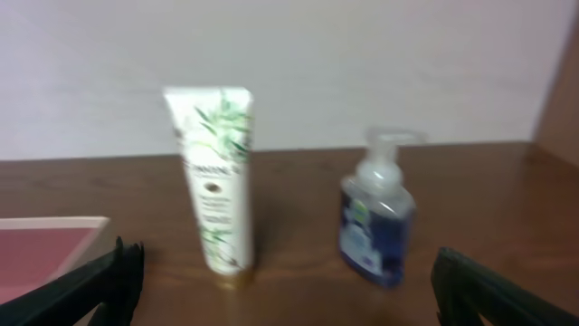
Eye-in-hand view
Q: distance between pixel (334, 205) and pixel (297, 81)? [cm] Round it.
=> 26
Q: distance between pixel (502, 81) and pixel (279, 139)? [cm] Round it.
=> 47
Q: distance between pixel (47, 52) and pixel (408, 18)? [cm] Round it.
=> 67
Distance of pixel (279, 139) from camera < 100 centimeters? True or false?
=> True
100 centimeters: is pixel (334, 205) farther than that from the camera? True or false?
=> False
What's the range from the camera to pixel (408, 18)? [cm] Round it.
=> 53
